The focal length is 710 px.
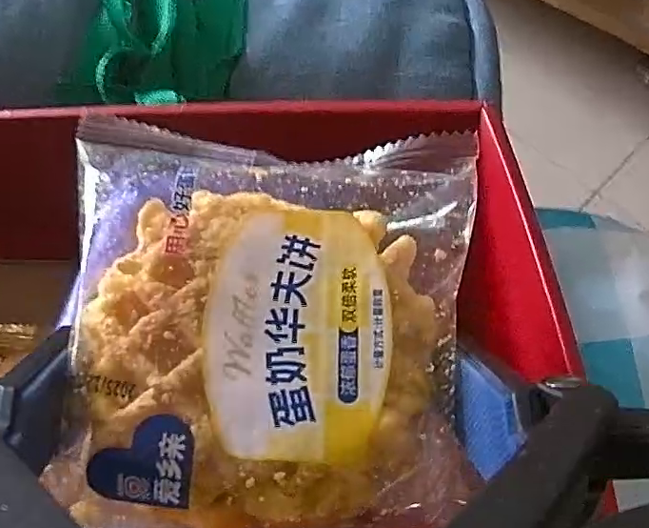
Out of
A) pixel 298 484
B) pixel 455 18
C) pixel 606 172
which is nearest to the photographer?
pixel 298 484

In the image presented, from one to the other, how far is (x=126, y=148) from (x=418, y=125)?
0.121 m

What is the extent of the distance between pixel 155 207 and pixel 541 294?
10.8 centimetres

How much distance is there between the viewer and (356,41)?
280 millimetres

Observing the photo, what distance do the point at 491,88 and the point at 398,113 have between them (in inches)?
2.62

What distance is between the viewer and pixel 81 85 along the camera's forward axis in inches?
10.30

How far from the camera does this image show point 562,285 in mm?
272

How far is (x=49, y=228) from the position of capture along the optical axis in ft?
0.816

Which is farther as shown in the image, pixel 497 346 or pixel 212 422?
pixel 497 346

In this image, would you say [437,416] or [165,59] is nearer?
[437,416]

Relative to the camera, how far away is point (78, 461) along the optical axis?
0.114 m

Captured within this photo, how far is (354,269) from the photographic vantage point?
0.416 feet

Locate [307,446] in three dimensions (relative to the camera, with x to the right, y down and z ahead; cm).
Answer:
(-0.2, 3.0, 11.5)

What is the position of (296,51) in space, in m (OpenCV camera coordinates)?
(-0.011, -0.085, 0.279)

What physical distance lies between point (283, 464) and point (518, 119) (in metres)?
0.710

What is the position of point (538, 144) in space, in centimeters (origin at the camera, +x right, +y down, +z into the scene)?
(23.3, -12.4, 74.0)

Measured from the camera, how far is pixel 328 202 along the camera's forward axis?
0.132 meters

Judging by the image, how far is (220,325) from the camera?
0.400 ft

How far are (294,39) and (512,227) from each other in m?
0.129

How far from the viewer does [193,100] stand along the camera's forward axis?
276 mm

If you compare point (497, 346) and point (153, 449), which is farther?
point (497, 346)

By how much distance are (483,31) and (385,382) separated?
8.36 inches

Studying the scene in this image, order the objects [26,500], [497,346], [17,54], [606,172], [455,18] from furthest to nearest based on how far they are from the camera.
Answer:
[606,172] > [455,18] > [17,54] > [497,346] > [26,500]
